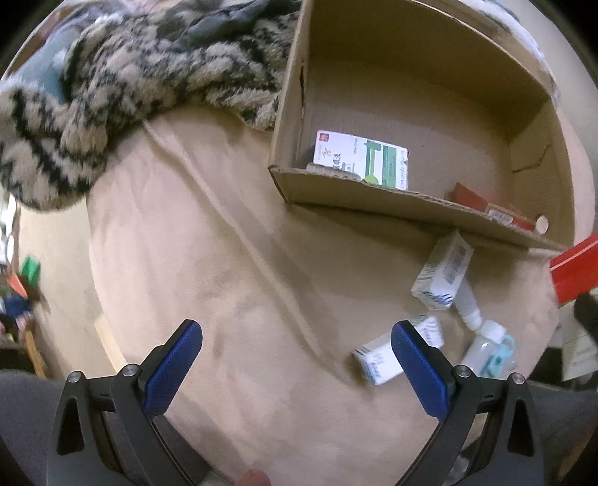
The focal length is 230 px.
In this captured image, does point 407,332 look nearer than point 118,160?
Yes

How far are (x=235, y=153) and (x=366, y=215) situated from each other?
0.381ft

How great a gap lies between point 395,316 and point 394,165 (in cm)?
11.1

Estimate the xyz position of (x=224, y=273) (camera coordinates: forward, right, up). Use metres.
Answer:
(0.154, -0.054, -0.014)

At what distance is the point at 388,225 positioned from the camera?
0.165 metres

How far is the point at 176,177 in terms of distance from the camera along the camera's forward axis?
0.165m

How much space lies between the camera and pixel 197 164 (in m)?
0.167

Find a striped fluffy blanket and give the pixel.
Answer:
[112, 86]

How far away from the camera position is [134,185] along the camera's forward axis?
0.532 feet

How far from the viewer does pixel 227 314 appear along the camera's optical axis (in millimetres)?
149

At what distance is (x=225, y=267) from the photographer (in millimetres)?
154

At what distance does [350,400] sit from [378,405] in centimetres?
2.4

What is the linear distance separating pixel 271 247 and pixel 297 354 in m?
0.077

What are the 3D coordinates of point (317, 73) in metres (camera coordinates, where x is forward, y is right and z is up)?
(0.178, 0.016, 0.180)

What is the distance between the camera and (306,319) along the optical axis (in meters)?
0.150

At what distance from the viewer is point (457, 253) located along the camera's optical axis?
145mm

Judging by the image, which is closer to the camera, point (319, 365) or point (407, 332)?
point (407, 332)
